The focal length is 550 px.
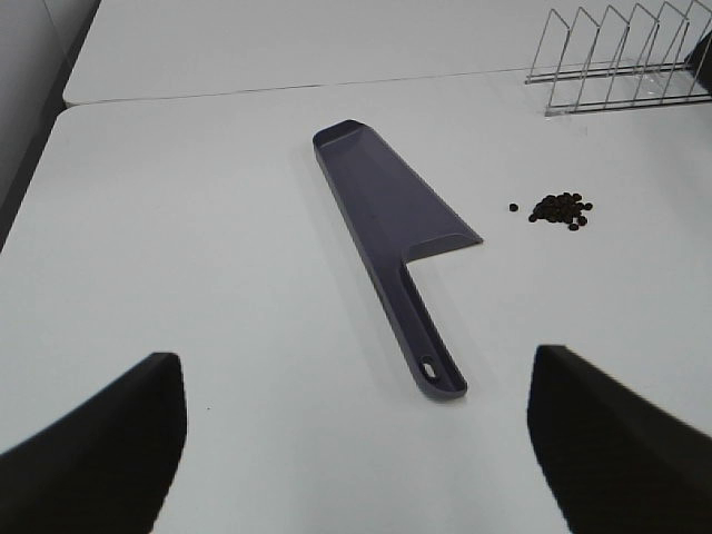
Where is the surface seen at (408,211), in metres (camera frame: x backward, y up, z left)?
(-0.517, 0.029, -0.052)

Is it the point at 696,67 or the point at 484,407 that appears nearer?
the point at 484,407

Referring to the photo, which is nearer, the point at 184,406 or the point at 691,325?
the point at 184,406

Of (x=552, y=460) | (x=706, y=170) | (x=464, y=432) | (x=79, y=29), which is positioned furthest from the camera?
(x=79, y=29)

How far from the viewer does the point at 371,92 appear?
64.5cm

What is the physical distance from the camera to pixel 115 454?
88 mm

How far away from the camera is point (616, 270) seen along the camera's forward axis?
1.544ft

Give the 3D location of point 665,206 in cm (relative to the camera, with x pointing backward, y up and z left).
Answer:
(-52.1, 3.4, -29.3)

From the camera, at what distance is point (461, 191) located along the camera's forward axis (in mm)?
537

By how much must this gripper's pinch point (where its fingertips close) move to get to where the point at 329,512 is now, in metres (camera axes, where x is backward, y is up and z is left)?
(-0.221, -0.135, 0.015)

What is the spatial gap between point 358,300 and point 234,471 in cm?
15.9

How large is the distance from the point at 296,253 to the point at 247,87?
26.5cm

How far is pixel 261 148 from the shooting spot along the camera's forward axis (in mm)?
579

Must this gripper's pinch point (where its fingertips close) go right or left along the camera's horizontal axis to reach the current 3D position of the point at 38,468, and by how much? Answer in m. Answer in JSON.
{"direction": "left", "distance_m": 0.042}

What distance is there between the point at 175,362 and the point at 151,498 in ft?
0.08

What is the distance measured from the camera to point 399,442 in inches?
14.61

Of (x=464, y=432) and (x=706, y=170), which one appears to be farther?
(x=706, y=170)

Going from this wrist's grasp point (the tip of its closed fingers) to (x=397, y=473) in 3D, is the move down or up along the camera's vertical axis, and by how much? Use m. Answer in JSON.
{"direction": "down", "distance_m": 0.117}

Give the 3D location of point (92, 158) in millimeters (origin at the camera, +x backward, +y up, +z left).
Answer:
(-568, 86, 268)

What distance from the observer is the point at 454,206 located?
0.52 meters

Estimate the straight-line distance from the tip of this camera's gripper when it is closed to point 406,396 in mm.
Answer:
287

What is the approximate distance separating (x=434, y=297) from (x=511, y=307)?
0.203ft

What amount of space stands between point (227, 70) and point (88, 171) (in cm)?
21.5

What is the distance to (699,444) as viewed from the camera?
0.261 ft

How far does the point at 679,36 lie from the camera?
0.73 meters

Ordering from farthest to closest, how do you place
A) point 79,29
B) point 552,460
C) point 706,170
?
point 79,29
point 706,170
point 552,460

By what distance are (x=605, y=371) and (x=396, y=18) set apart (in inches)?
21.58
